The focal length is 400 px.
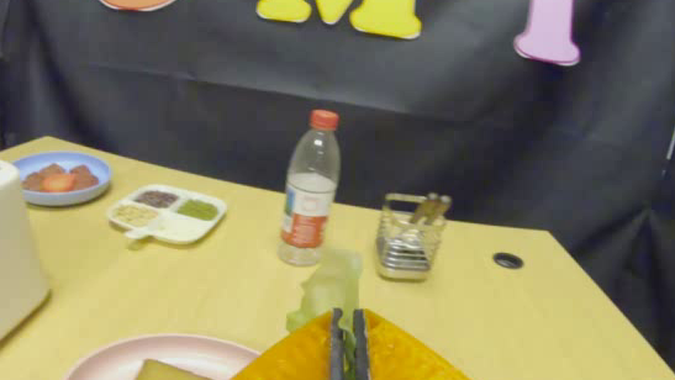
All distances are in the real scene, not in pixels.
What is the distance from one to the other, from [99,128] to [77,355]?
2.419ft

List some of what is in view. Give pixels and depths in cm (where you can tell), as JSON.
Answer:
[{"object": "wooden table", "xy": [552, 316], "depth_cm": 46.9}, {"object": "pale leafy greens", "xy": [331, 289]}, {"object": "plastic bottle", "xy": [309, 190], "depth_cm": 49.8}, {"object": "wire holder", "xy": [411, 239]}, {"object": "white divided dish", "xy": [165, 215], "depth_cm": 57.5}]

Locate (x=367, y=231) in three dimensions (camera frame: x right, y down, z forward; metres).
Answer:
(0.050, 0.082, 0.682)

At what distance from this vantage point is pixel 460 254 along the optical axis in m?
0.637

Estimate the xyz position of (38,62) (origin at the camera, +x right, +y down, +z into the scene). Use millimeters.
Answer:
(-792, -337, 759)

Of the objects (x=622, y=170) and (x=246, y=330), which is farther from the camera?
(x=622, y=170)

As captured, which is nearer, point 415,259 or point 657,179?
point 415,259

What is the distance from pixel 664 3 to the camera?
630 millimetres

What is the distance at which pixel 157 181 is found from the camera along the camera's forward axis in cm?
72.1

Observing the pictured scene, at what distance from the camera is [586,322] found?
1.470 feet

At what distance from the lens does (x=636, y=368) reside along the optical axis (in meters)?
0.333

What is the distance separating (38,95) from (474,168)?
1.126m

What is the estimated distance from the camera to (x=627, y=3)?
2.226ft

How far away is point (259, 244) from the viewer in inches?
23.03

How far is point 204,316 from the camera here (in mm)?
397

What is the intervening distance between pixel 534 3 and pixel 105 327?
100.5cm

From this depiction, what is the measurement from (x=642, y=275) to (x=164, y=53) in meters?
1.333

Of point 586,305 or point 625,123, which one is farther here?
point 625,123
